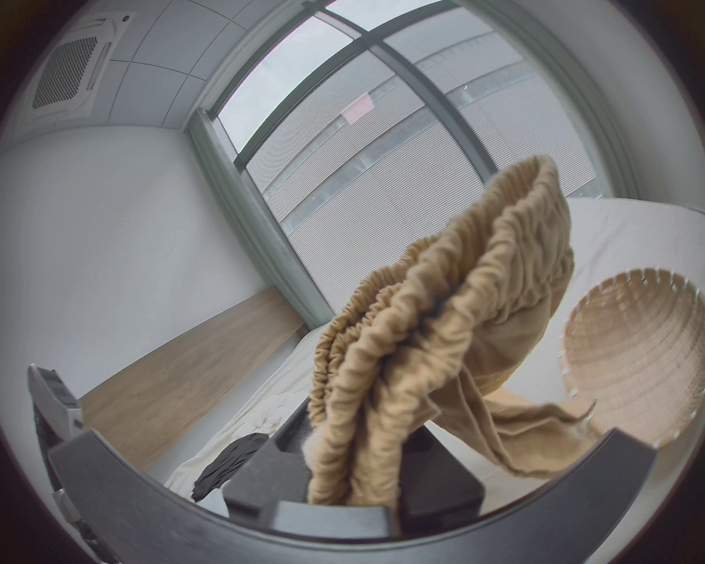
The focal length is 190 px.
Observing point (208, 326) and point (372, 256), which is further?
point (372, 256)

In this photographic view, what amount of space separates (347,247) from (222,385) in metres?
1.147

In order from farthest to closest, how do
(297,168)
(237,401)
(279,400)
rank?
(297,168)
(237,401)
(279,400)

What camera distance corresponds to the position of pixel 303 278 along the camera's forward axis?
1376 millimetres

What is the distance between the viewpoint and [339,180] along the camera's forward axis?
1196mm

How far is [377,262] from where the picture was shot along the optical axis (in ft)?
4.227

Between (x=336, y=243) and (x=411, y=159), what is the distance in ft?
2.467

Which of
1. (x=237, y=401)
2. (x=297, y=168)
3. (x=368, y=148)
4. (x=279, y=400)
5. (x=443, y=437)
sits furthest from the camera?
(x=297, y=168)

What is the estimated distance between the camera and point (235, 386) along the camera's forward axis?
84.4cm

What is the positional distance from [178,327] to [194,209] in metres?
0.903

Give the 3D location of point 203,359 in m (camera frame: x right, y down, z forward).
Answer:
(-0.768, 0.400, 0.790)

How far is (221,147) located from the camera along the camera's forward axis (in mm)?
1182

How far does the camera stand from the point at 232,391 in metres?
0.855

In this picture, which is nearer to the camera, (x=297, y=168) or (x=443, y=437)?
(x=443, y=437)

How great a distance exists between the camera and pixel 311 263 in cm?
148.6

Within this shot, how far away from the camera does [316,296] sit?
1406 mm

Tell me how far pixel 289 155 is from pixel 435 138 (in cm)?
103.5

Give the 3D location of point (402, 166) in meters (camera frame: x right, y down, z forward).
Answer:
(0.316, -0.713, 1.036)

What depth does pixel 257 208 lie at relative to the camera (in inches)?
50.94

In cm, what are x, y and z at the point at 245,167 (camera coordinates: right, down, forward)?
(-94.1, -102.0, 139.3)

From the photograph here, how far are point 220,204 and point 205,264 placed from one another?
0.588 m

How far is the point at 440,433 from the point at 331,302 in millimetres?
1323

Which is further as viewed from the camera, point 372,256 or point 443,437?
point 372,256
